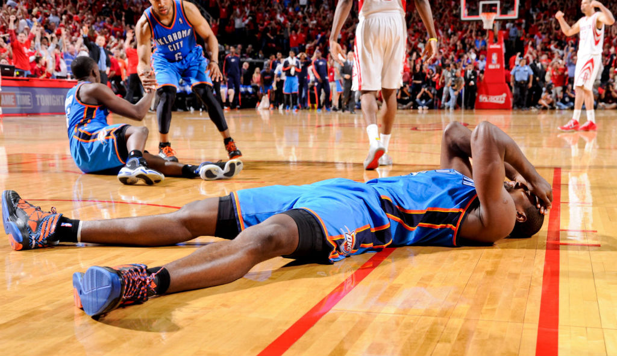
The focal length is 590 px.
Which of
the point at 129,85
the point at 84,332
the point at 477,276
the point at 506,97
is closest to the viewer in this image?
the point at 84,332

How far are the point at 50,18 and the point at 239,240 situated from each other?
57.3ft

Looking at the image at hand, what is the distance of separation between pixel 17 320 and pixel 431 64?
16700 millimetres

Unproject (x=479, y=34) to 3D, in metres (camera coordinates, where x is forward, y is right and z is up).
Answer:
(19.95, 5.75, 4.83)

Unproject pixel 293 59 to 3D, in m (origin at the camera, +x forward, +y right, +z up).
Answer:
(17.09, -0.43, 3.41)

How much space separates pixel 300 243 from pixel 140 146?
2.60m

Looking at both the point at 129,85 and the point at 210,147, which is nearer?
the point at 210,147

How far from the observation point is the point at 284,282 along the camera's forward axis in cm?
195

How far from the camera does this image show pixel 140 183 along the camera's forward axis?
415cm

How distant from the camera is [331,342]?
145 cm

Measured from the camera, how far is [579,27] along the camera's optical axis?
859cm

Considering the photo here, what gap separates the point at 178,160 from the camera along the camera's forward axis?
16.7ft

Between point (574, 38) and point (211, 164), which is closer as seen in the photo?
point (211, 164)

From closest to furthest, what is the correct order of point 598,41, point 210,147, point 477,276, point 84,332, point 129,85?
1. point 84,332
2. point 477,276
3. point 210,147
4. point 598,41
5. point 129,85

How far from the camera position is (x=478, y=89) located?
1688 cm

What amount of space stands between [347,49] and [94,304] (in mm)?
20200

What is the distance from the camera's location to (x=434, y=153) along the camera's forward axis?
18.5ft

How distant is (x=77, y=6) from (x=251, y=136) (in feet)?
45.4

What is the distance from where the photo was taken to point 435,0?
2195 centimetres

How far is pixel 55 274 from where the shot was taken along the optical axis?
2021 mm

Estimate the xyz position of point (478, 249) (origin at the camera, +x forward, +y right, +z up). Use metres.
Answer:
(2.37, 0.68, -0.28)

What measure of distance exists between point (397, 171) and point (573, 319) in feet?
9.65

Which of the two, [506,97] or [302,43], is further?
[302,43]
